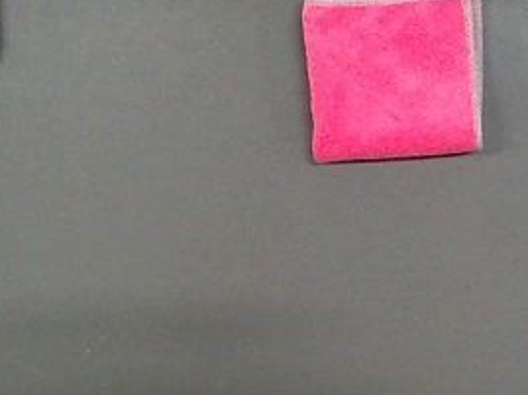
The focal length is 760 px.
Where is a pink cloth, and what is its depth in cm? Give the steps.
Pixel: (391, 57)
Edges: (308, 76), (480, 65)
Size in the image = sqrt((480 - 308)**2 + (76 - 65)**2) = 172 px
True size ~ 12.0 cm
Distance = focal length * true size / size in the image = 760 * 12.0 / 172 = 53.0 cm
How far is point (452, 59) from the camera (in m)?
0.526
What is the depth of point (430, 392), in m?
0.597
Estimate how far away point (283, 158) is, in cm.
56.7
